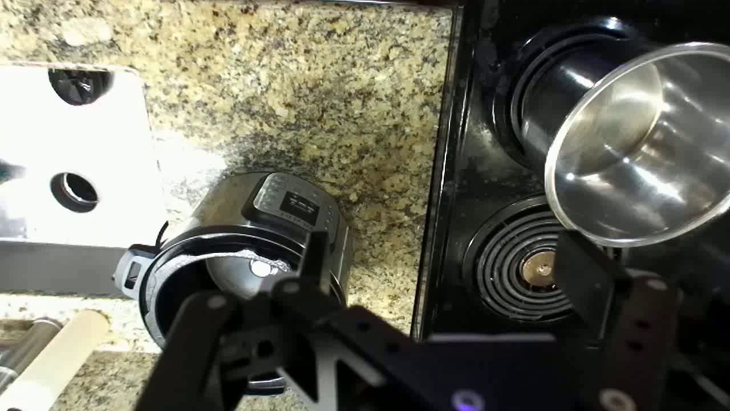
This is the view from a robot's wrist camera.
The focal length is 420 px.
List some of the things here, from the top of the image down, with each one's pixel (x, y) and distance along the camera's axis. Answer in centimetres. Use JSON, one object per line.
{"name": "silver metal pot", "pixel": [629, 141], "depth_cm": 50.2}
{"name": "stainless steel sink", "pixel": [80, 185], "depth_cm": 82.6}
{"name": "black electric stove", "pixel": [490, 217], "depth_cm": 57.0}
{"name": "silver metal pot", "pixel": [248, 234], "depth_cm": 42.8}

